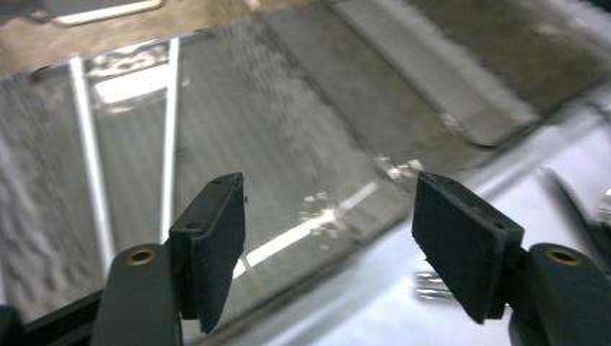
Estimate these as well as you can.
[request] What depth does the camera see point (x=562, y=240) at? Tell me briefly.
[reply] Looking through the camera, point (x=562, y=240) is about 9.2 in away.
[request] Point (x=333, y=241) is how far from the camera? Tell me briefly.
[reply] The depth of point (x=333, y=241) is 8.2 in.
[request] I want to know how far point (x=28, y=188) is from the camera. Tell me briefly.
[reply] The photo places point (x=28, y=188) at a depth of 5.9 in.
